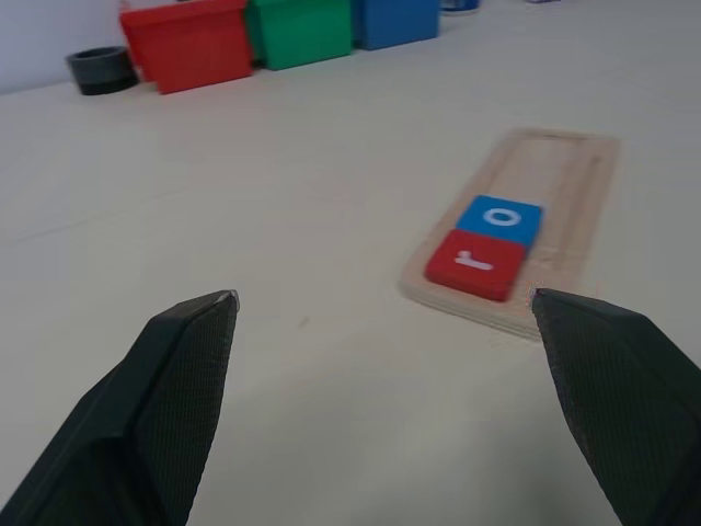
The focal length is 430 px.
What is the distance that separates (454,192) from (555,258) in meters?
0.074

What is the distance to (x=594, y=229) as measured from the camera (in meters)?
0.206

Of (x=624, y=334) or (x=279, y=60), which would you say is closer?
(x=624, y=334)

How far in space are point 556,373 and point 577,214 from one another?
0.151 m

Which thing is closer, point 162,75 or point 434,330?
point 434,330

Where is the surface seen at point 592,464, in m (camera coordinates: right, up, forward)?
(0.045, -0.037, 0.078)

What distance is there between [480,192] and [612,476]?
189mm

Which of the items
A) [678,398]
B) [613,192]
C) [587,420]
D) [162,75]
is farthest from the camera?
[162,75]

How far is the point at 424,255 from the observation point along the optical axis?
0.201m

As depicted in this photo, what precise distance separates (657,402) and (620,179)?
219 mm

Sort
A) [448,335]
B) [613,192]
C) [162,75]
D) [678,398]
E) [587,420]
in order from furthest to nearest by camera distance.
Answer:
[162,75] → [613,192] → [448,335] → [587,420] → [678,398]

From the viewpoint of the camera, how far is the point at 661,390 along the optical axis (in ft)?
0.205

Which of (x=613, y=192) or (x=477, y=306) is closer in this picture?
(x=477, y=306)

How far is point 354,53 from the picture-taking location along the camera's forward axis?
1.796ft

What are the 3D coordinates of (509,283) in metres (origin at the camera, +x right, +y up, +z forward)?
(0.065, -0.007, 0.173)

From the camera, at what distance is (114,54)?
489 millimetres

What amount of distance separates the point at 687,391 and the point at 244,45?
0.530 m

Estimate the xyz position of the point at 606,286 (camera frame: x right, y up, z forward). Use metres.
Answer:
(0.106, -0.009, 0.175)

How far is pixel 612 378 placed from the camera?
0.072 meters

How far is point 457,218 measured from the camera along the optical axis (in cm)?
22.5

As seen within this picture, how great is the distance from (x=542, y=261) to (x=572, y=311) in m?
0.114

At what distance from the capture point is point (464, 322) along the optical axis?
16.7 centimetres

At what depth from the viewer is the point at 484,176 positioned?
10.11 inches
